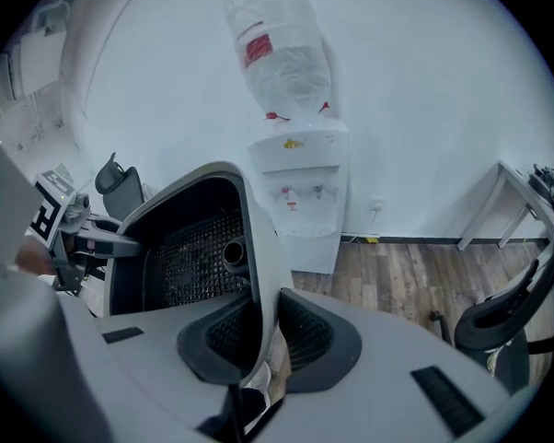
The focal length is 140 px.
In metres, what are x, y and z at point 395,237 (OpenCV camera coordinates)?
(0.866, 0.114, 0.845)

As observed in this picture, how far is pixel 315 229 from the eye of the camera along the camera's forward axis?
59.7 cm

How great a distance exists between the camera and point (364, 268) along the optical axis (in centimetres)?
83.7

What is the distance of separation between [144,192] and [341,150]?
2.080 meters

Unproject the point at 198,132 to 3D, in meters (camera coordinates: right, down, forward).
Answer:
(-0.473, -0.544, 0.686)

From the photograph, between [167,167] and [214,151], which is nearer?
[214,151]

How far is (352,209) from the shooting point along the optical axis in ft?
2.631

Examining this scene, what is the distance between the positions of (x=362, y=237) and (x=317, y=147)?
839mm

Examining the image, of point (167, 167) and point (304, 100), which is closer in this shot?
point (304, 100)

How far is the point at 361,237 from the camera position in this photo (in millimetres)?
934

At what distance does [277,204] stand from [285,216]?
2.98 inches

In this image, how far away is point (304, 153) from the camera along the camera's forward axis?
1.206ft

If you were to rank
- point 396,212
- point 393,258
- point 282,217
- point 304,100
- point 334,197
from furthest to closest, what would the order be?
point 393,258
point 396,212
point 282,217
point 334,197
point 304,100

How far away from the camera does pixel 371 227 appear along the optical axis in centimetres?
85.4

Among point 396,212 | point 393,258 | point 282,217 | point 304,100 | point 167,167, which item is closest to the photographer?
point 304,100

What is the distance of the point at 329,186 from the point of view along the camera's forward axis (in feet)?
1.427

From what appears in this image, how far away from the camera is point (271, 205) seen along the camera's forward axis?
0.567 metres

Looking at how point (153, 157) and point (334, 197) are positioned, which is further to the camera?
point (153, 157)

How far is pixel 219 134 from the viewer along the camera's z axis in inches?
26.62

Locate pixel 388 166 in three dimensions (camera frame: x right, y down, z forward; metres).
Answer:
(0.560, -0.274, 0.564)

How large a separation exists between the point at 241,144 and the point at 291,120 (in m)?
0.415

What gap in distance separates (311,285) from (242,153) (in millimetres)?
922

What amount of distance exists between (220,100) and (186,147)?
16.83 inches
